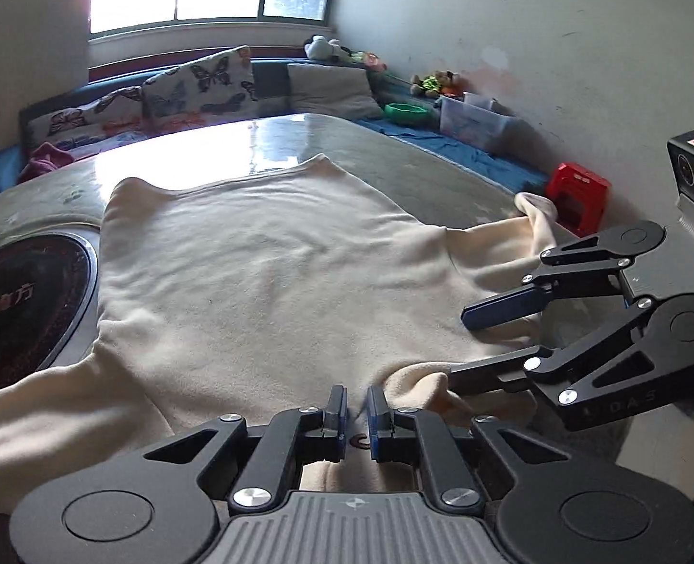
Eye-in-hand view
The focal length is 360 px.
What's the spatial distance between point (202, 160) and point (498, 230)?
A: 9.1 centimeters
B: 18.0 centimeters
C: 35.5 centimeters
C
What's the distance from my viewpoint to point (202, 160)?
A: 86.0 centimeters
B: 59.5 centimeters
C: 28.4 centimeters
D: 41.1 centimeters
D
Measure how far point (611, 366) and point (259, 170) are from each other.
A: 87.6 centimeters
B: 38.4 centimeters
C: 58.0 centimeters
B
I need to know which of point (611, 366) and point (498, 230) is farther from the camera.
A: point (611, 366)
B: point (498, 230)
B
